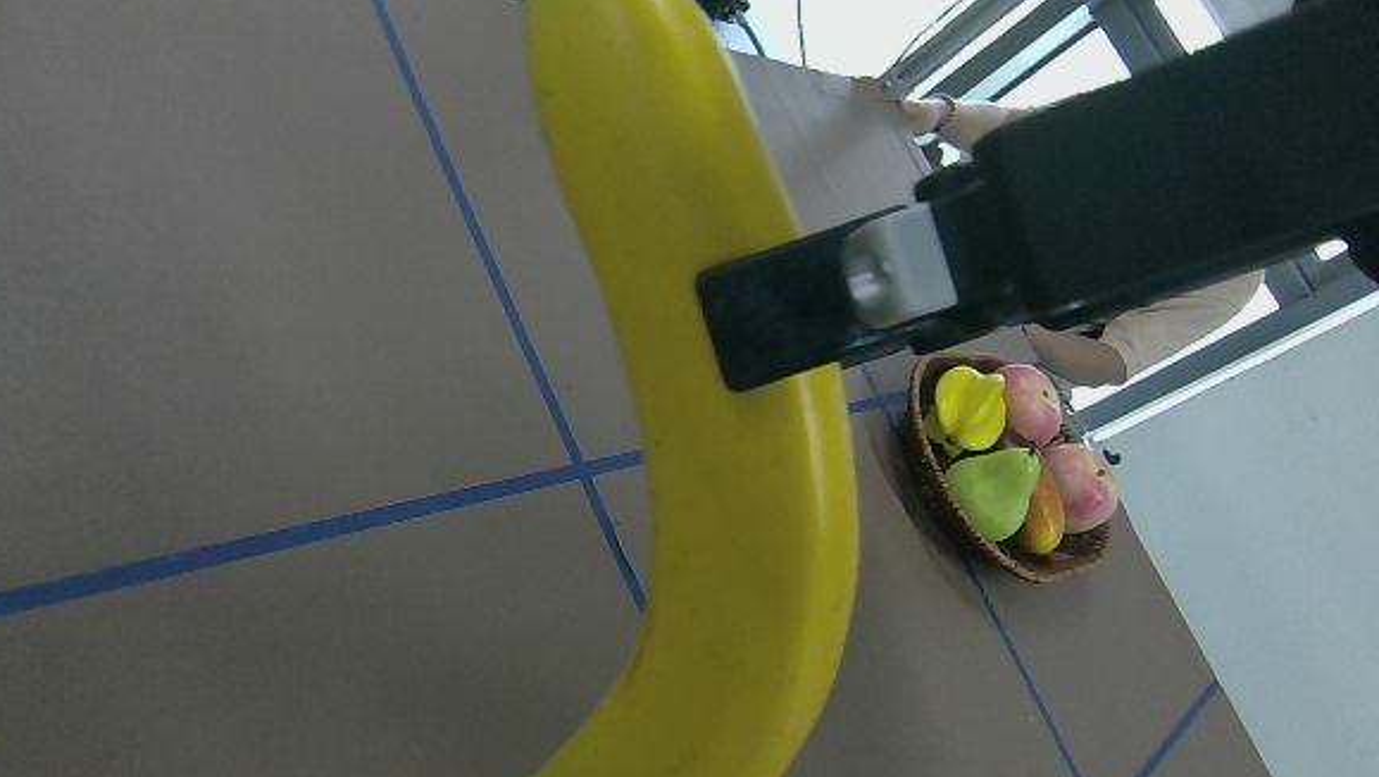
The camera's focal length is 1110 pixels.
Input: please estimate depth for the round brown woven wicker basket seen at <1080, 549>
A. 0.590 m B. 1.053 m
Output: B
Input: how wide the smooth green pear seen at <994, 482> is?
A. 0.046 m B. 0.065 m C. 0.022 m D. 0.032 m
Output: B
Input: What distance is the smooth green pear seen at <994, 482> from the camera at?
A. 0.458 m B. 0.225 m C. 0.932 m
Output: C
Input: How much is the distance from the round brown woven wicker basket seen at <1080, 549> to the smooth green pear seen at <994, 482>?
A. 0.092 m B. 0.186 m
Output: B
